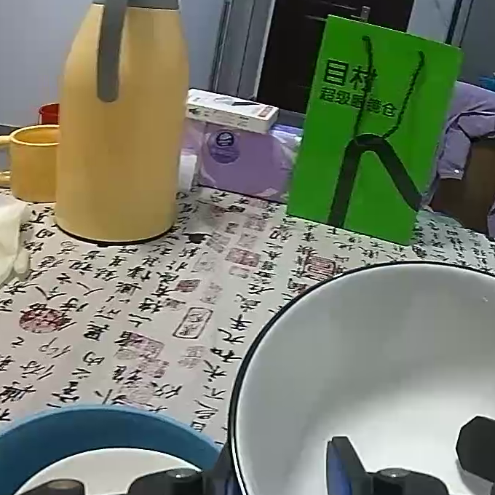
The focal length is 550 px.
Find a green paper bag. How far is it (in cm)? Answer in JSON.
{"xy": [381, 91], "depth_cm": 63.5}
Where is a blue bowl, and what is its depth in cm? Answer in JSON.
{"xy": [1, 466], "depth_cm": 23.7}
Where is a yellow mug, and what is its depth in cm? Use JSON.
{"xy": [29, 177], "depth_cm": 61.1}
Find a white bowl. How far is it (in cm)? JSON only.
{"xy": [385, 357], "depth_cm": 17.4}
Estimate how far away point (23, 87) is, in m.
2.770
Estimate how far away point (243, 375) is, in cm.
13.6
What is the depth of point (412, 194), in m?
0.694
